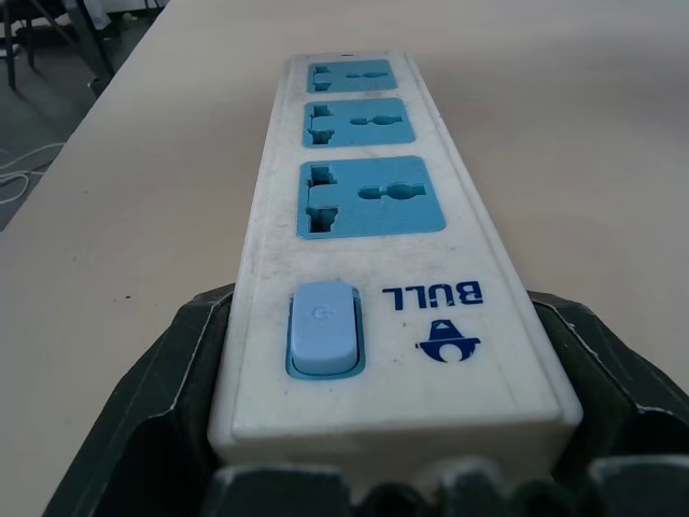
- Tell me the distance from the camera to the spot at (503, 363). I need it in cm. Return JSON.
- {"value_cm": 6.5}
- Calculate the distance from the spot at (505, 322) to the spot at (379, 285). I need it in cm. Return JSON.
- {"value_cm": 2.2}
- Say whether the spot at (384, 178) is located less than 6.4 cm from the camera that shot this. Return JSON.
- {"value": false}
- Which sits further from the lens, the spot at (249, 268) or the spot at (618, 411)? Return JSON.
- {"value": "spot at (249, 268)"}
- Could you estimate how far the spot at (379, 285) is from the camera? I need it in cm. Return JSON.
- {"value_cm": 7.8}
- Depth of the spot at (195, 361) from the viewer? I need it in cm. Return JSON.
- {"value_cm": 6.4}
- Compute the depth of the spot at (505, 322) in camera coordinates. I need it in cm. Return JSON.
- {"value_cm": 7.0}
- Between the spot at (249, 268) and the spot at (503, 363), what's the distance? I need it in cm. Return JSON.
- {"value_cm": 4.9}
